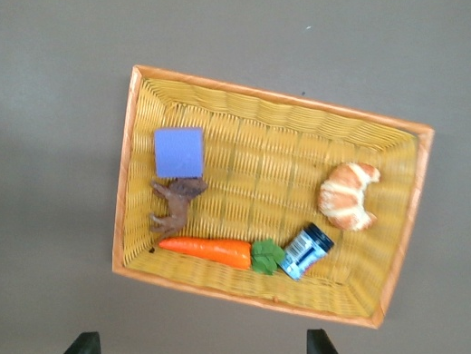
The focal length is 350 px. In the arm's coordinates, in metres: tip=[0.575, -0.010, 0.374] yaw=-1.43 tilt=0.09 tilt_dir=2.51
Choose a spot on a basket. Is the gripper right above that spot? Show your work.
Basket: at (273, 144)
Going straight down, the gripper lands at: (234, 202)
Gap right in the picture ≈ 0.058 m
Gap up in the picture ≈ 0.086 m
Picture right, in the arm's axes = (cos(yaw), sin(yaw)) = (cos(-1.43), sin(-1.43)) = (0.140, -0.990)
Picture up, in the arm's axes = (-sin(yaw), cos(yaw)) = (0.990, 0.140)
Move = gap right · picture right + gap up · picture up = 0.058 · (0.140, -0.990) + 0.086 · (0.990, 0.140) = (0.093, -0.045) m
New position = tip + move = (0.575, -0.010) + (0.093, -0.045) = (0.668, -0.055) m
Distance to move = √(0.093² + (-0.045)²) = 0.103 m
Lined up (within 0.02 m)? 0.103 ≥ 0.02, so no
